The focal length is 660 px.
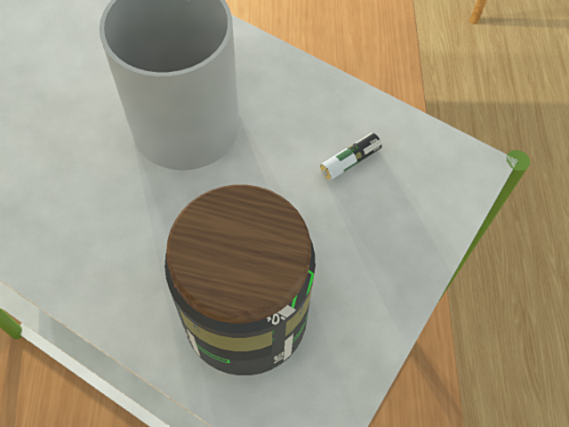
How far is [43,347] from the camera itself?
3.006 ft

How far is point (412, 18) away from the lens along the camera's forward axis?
1219 mm

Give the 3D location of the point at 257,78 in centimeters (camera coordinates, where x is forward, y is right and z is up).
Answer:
(55.2, -2.3, 11.2)

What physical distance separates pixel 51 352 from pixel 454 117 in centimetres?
132.9

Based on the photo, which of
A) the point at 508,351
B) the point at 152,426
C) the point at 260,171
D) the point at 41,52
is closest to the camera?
the point at 260,171

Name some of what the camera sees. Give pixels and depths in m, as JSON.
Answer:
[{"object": "battery", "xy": [350, 156], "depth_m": 0.502}]

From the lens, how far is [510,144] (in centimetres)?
183.2

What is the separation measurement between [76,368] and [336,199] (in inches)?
22.09

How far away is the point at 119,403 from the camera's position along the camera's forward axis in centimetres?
88.4

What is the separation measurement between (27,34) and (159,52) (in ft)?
0.468

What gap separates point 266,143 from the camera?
0.523m

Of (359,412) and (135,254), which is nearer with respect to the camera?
(359,412)

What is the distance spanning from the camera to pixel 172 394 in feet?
1.418

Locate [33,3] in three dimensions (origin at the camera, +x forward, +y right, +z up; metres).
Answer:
(0.585, -0.221, 0.185)

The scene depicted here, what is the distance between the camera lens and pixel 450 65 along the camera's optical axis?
195.6cm

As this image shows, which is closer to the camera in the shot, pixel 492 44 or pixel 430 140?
pixel 430 140

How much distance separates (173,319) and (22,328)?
0.561 meters

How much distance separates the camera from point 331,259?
0.478 metres
